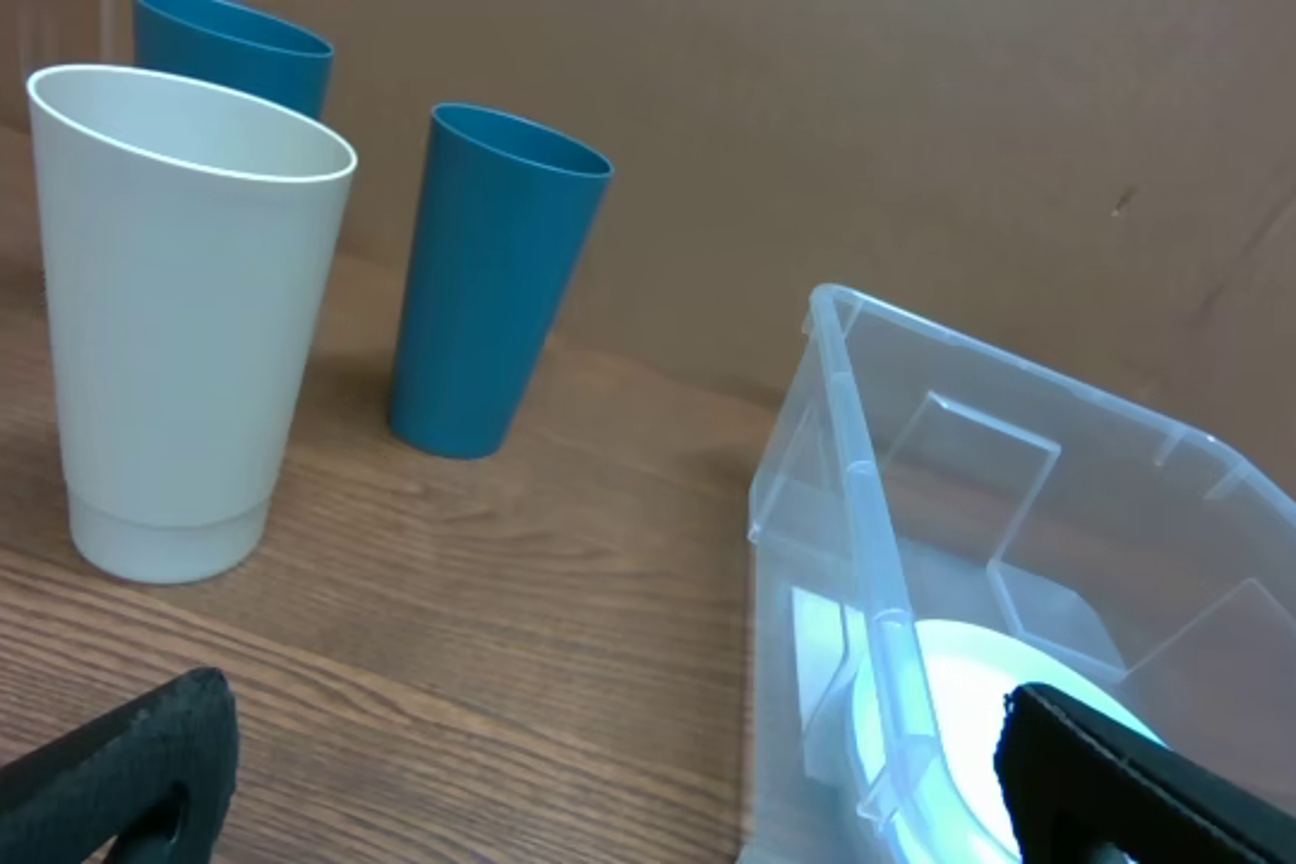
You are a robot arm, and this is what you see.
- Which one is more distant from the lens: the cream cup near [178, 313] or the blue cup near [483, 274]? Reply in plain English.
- The farther one is the blue cup.
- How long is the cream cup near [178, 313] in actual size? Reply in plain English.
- close to 0.18m
